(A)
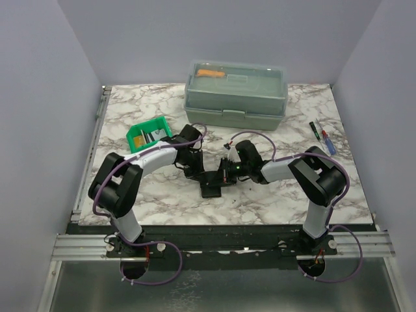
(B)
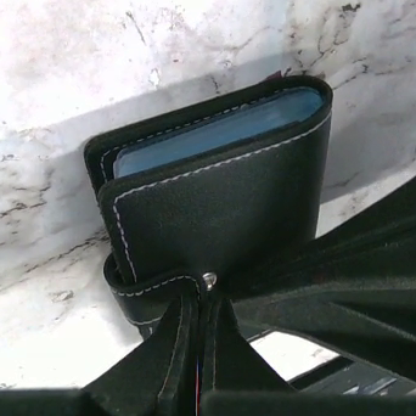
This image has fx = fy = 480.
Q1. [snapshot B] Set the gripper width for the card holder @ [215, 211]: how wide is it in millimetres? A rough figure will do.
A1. 69 mm

